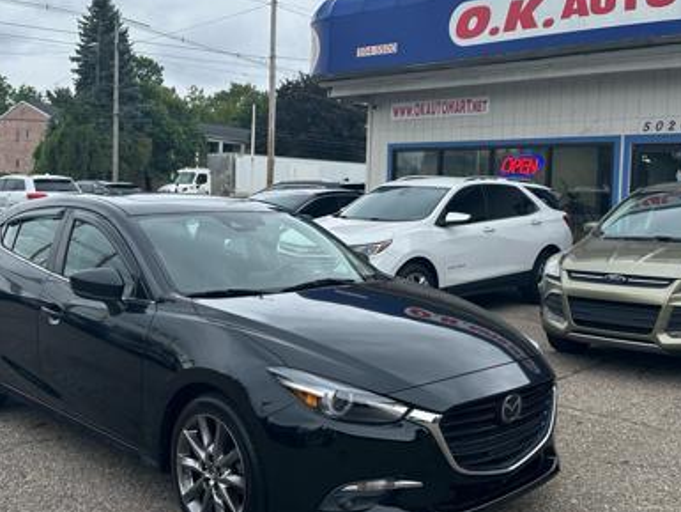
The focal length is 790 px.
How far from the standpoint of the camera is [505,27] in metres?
13.1

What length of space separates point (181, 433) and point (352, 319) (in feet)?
3.14

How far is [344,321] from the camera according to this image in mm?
3804

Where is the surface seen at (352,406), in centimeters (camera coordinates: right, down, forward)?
(5, 61, 324)

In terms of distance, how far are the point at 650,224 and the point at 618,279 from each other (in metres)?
1.24

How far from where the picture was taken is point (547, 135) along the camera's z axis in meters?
13.8

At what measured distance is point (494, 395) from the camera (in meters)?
3.43

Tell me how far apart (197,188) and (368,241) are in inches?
1269

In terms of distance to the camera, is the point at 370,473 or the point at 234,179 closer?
the point at 370,473

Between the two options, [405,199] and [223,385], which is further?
[405,199]

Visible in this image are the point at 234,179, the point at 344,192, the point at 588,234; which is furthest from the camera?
the point at 234,179

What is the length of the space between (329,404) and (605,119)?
11085 millimetres

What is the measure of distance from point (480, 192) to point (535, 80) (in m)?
4.47

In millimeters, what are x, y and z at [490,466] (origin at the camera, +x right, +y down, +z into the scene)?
(649, 906, 3426)

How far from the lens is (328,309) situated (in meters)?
3.98

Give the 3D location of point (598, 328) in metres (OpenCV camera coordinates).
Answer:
(2.26, 0.63, 6.89)

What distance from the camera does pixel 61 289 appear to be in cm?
464

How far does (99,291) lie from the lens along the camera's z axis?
13.4 feet

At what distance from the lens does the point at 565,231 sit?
11.2m

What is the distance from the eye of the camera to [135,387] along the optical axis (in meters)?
3.98

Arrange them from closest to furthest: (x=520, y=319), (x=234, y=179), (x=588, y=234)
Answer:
(x=588, y=234)
(x=520, y=319)
(x=234, y=179)

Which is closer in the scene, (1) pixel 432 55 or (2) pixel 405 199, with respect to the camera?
(2) pixel 405 199

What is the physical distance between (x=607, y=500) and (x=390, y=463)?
1603 millimetres
